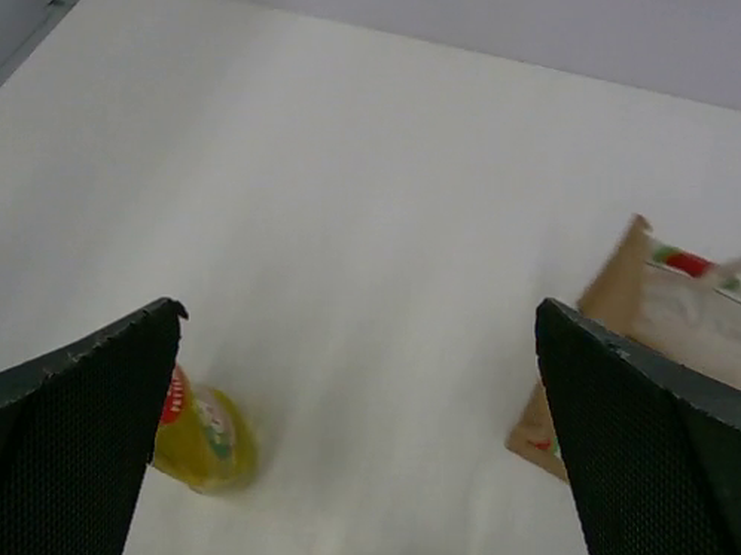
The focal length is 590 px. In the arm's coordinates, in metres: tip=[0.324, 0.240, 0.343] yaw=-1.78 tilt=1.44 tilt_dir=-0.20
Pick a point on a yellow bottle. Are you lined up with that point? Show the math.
Yellow bottle: pixel (206, 447)
Where the gripper would land, going straight down: (386, 496)
Offset right in the image ≈ -0.106 m
Offset up in the image ≈ 0.014 m
Image right, in the arm's axes = (cos(yaw), sin(yaw)) = (cos(-1.78), sin(-1.78)) = (-0.208, -0.978)
Image up, in the arm's axes = (-sin(yaw), cos(yaw)) = (0.978, -0.208)
Move = offset right × image right + offset up × image up = -0.106 × (-0.208, -0.978) + 0.014 × (0.978, -0.208) = (0.036, 0.101) m
New position = tip + move = (0.324, 0.240) + (0.036, 0.101) = (0.360, 0.341) m
Length of the move = √(0.036² + 0.101²) = 0.107 m
Lined up (within 0.02 m)? 0.107 ≥ 0.02, so no
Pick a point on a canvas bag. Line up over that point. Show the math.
Canvas bag: pixel (734, 331)
Where the gripper would land, going straight down: (386, 496)
Offset right in the image ≈ 0.220 m
Offset up in the image ≈ 0.075 m
Image right, in the arm's axes = (cos(yaw), sin(yaw)) = (cos(-1.78), sin(-1.78)) = (-0.208, -0.978)
Image up, in the arm's axes = (-sin(yaw), cos(yaw)) = (0.978, -0.208)
Move = offset right × image right + offset up × image up = 0.220 × (-0.208, -0.978) + 0.075 × (0.978, -0.208) = (0.028, -0.231) m
New position = tip + move = (0.324, 0.240) + (0.028, -0.231) = (0.352, 0.009) m
Length of the move = √(0.028² + (-0.231)²) = 0.233 m
Already lined up (within 0.02 m)? 0.233 ≥ 0.02, so no
